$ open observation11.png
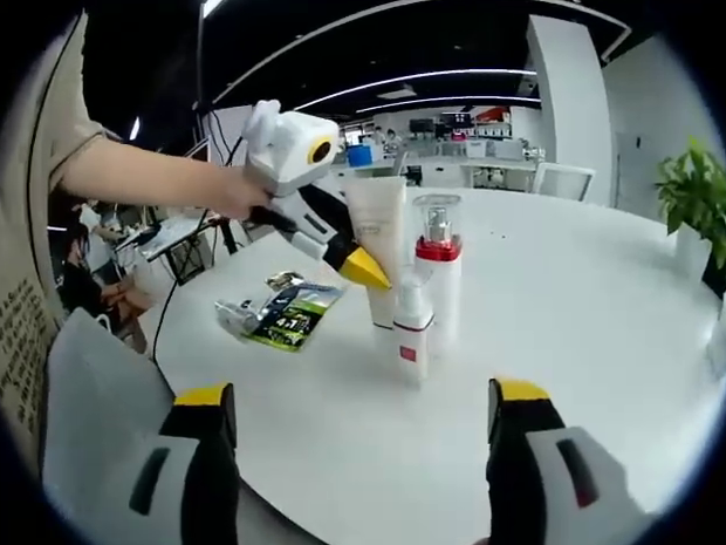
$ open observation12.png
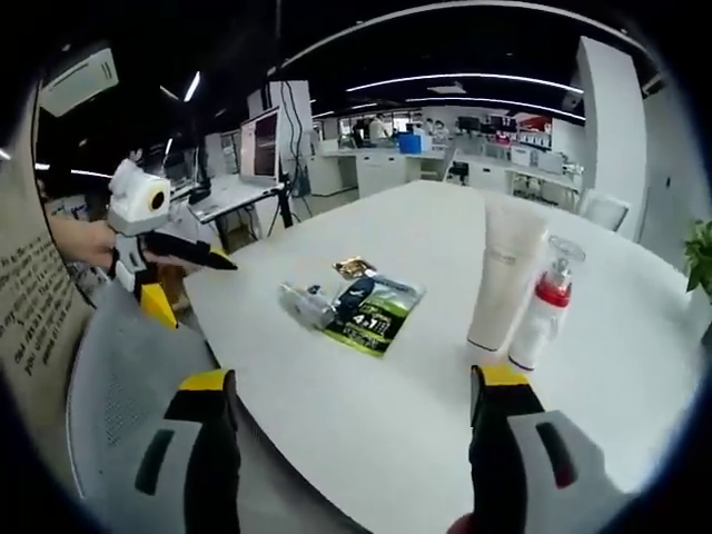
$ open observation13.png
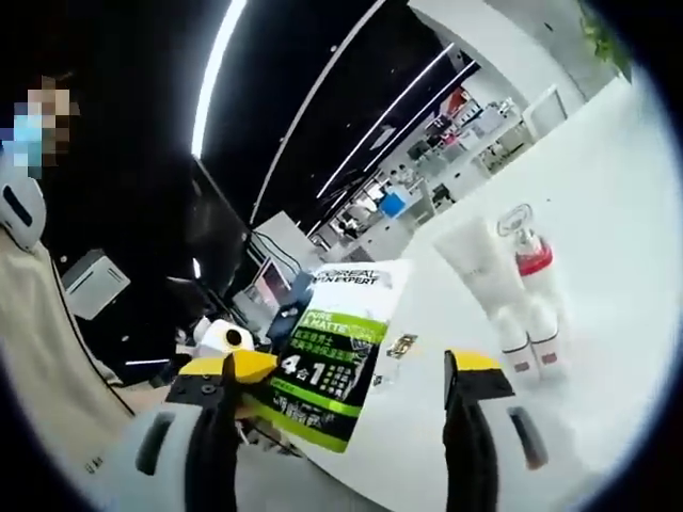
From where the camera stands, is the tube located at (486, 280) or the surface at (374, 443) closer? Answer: The tube located at (486, 280).
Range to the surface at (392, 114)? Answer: 417.3 centimeters.
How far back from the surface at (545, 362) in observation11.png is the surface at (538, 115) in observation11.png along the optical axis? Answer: 309.4 centimeters.
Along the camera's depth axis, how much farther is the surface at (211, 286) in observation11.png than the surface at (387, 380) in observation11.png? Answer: 27.9 centimeters.
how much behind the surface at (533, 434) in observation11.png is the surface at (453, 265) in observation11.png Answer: 14.7 centimeters.
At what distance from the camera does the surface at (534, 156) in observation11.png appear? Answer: 328.2 centimeters.
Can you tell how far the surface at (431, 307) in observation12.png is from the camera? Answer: 34.2 centimeters.
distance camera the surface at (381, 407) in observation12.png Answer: 21.5 centimeters.
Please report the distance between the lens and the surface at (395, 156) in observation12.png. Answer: 255.1 centimeters.
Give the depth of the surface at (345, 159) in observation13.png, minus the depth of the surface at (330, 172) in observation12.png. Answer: 120.2 centimeters.
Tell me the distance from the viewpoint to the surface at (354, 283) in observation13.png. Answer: 17.4 centimeters.
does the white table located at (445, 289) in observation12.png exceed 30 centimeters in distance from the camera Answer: Yes.
